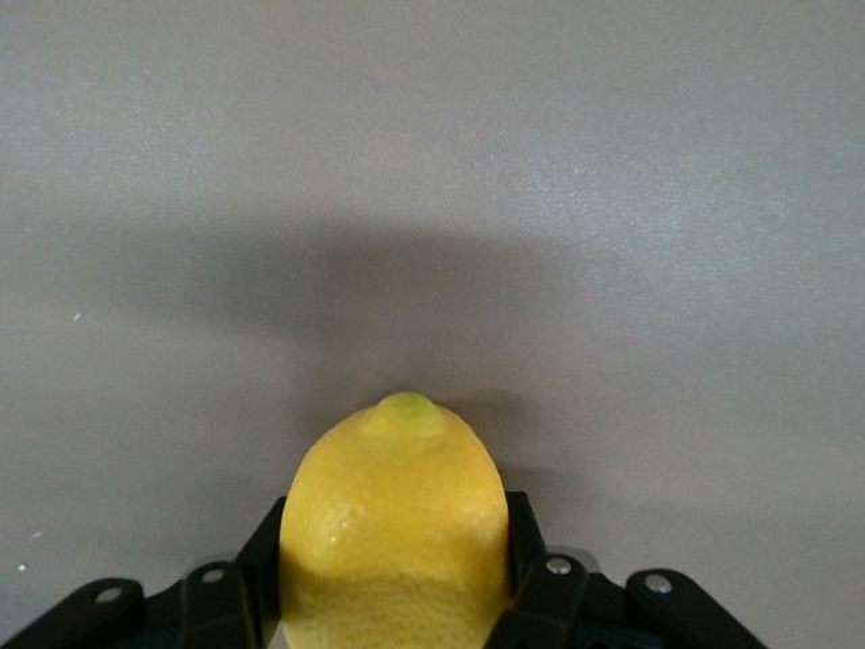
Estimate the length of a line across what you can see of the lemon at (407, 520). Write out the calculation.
Real size ≈ 5.4 cm
Edge pixels: (283, 520), (507, 520)
Apparent size = 507 - 283 = 224 px
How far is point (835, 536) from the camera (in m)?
0.157
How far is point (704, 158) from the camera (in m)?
0.145
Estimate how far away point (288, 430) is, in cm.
17.1
